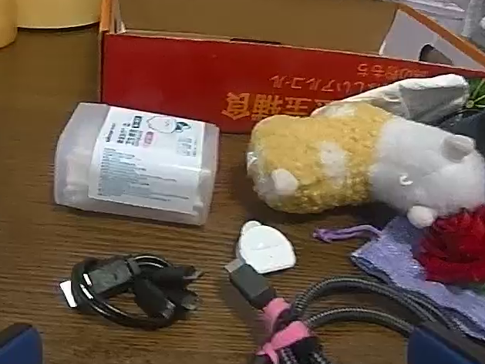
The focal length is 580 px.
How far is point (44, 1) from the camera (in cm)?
55.5
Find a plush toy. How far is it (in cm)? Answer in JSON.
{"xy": [351, 153], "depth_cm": 31.0}
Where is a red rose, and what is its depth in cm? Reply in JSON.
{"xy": [467, 247], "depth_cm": 26.9}
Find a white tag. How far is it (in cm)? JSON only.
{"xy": [146, 156], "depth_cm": 28.6}
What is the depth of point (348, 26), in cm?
62.0
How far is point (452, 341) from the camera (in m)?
0.120
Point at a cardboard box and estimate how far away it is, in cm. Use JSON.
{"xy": [227, 55], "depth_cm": 37.8}
